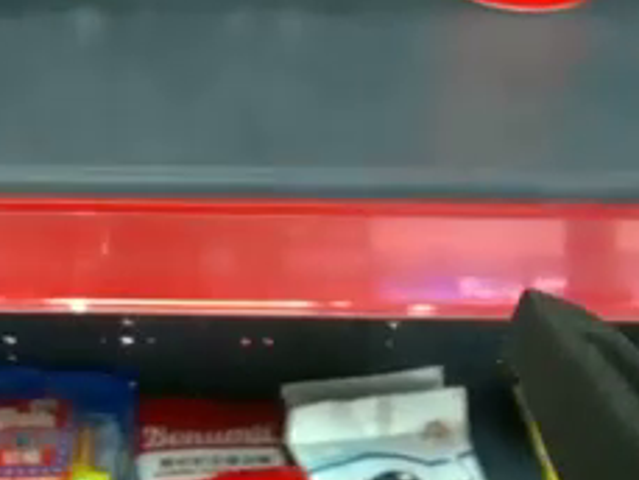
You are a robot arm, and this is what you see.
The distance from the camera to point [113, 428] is 0.71 meters.
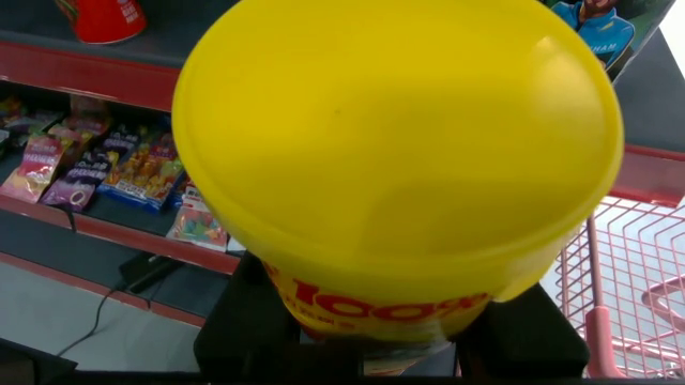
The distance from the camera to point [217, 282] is 1.07 meters.
